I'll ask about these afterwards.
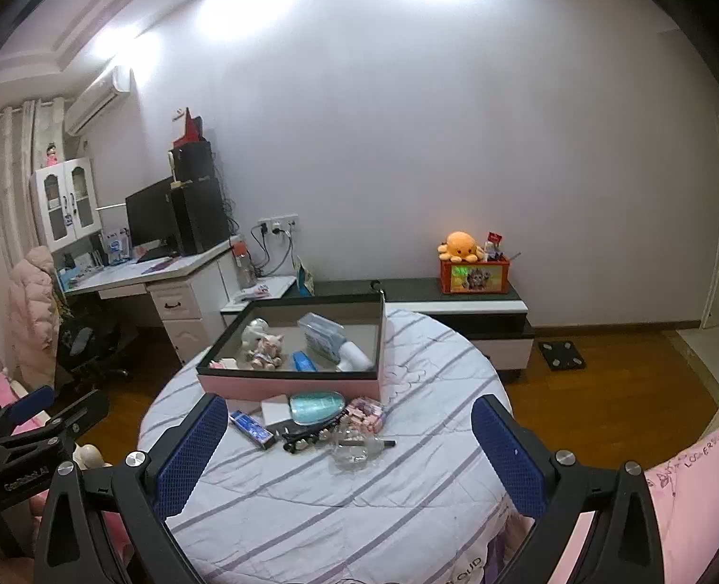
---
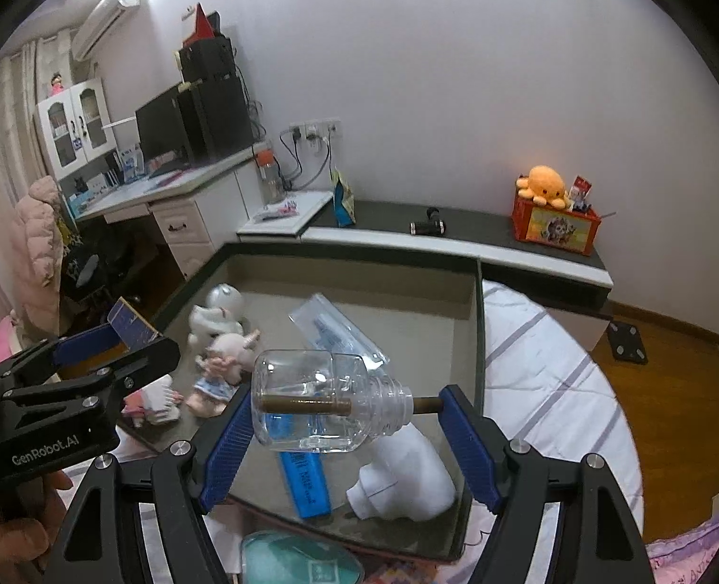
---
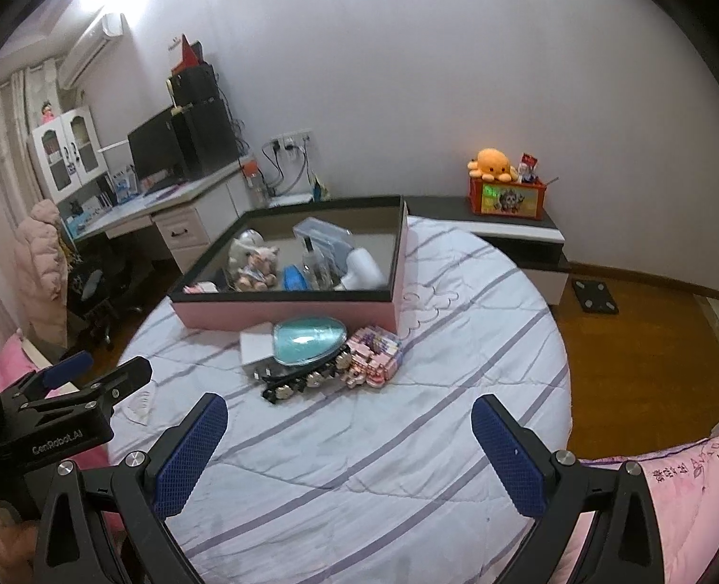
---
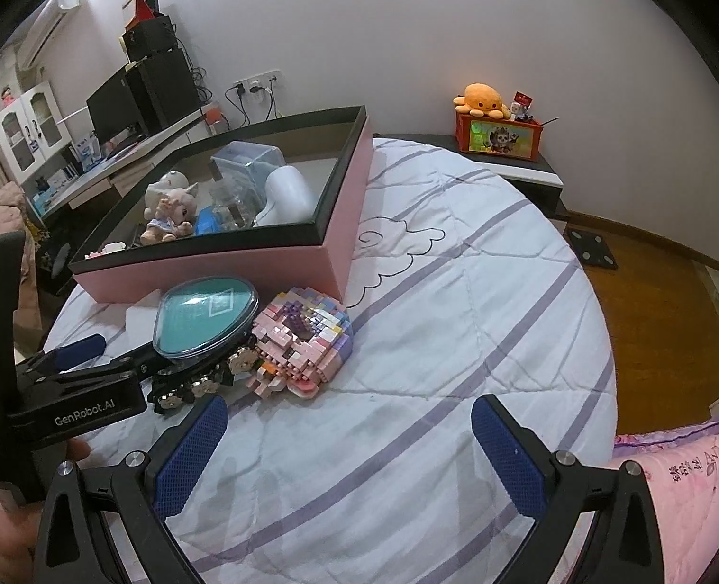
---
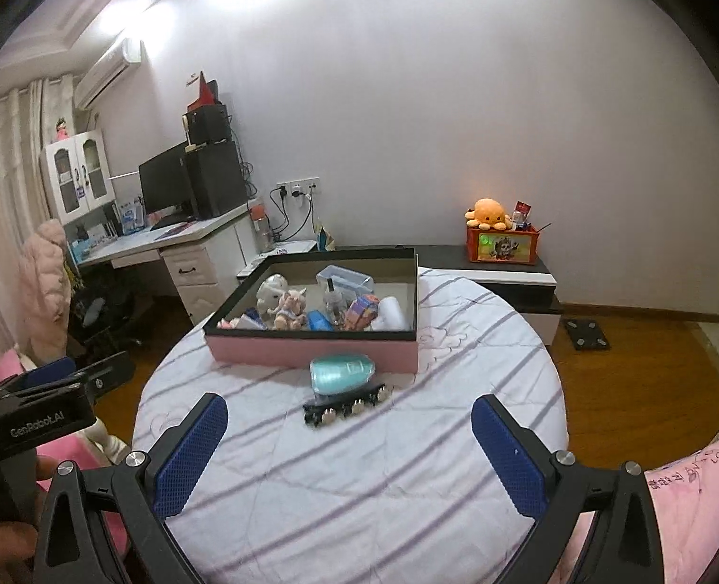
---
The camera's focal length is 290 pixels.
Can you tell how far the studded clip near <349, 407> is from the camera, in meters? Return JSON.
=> {"result_m": 0.28}
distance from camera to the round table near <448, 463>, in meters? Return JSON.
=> {"result_m": 0.22}
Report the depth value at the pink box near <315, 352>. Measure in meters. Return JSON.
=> {"result_m": 0.33}
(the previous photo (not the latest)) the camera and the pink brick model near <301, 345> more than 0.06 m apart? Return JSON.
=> {"result": true}
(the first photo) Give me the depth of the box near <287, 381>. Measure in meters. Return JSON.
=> {"result_m": 0.37}
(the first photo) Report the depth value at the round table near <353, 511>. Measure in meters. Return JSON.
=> {"result_m": 0.23}
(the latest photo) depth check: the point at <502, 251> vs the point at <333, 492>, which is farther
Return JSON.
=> {"result": "point at <502, 251>"}
